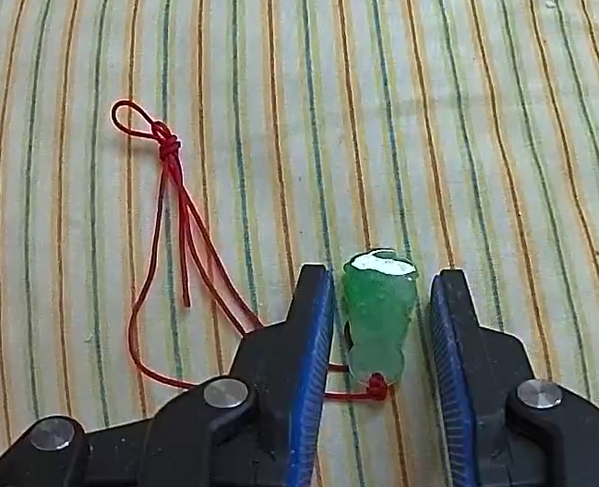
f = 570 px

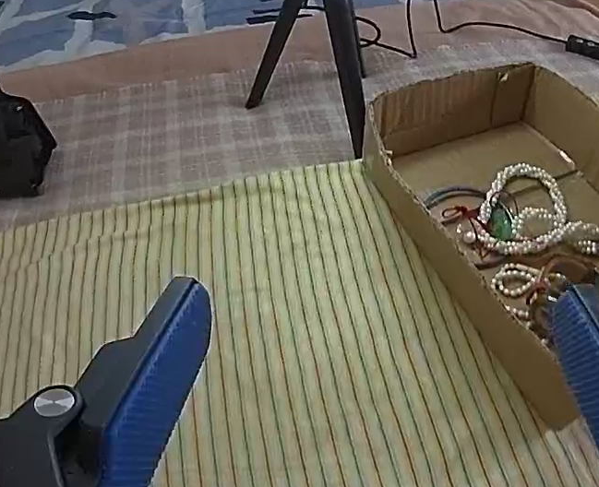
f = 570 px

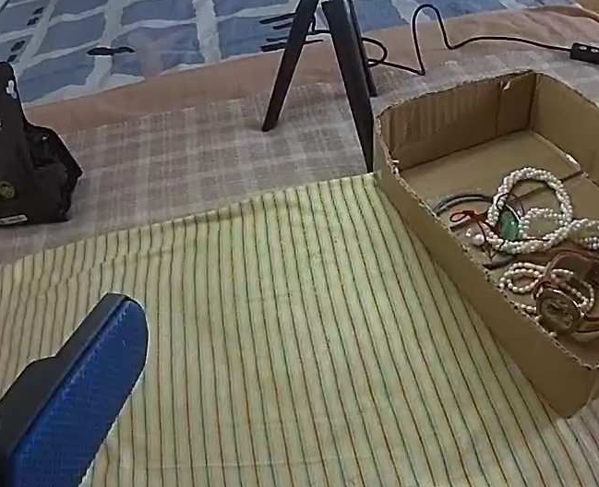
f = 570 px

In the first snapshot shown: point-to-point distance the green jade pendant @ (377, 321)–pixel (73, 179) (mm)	80
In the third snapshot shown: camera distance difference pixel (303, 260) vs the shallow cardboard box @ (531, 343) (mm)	123
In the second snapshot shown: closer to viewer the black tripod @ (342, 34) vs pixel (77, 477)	pixel (77, 477)
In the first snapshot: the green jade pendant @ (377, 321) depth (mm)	124
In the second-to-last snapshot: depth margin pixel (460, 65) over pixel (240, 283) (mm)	164
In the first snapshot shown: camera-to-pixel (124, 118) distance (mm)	137
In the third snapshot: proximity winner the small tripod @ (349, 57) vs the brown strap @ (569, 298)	brown strap
